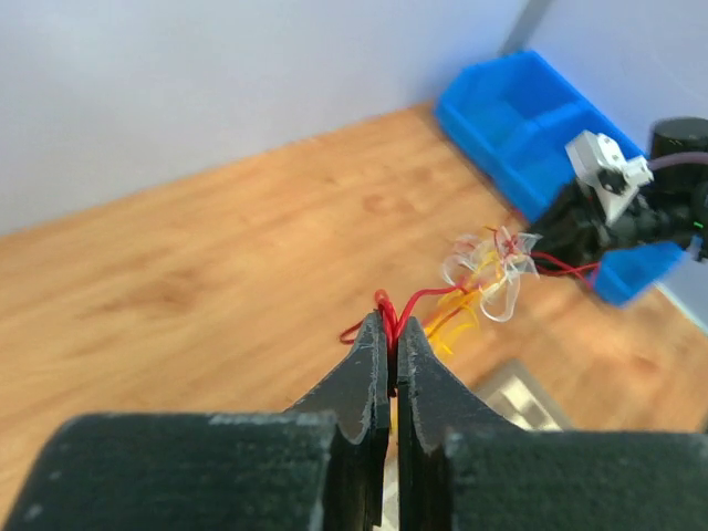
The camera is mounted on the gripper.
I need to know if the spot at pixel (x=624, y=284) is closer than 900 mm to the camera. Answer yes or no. yes
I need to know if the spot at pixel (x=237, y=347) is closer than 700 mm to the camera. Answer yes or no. yes
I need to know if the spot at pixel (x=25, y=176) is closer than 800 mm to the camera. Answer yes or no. yes
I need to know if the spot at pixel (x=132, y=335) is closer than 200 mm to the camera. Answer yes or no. no
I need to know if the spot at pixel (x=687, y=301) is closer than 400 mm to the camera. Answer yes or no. no
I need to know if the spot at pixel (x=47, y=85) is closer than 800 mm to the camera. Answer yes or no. yes
